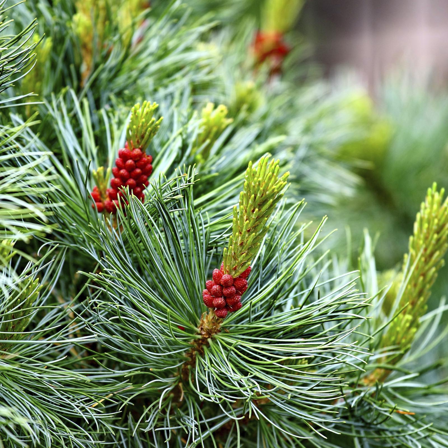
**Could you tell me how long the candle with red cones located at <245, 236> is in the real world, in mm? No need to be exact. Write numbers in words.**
Eighty-one millimetres.

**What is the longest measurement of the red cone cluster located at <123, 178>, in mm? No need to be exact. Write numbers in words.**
Thirty-nine millimetres.

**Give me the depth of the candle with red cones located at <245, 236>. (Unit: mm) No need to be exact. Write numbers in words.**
Three hundred sixty-seven millimetres.

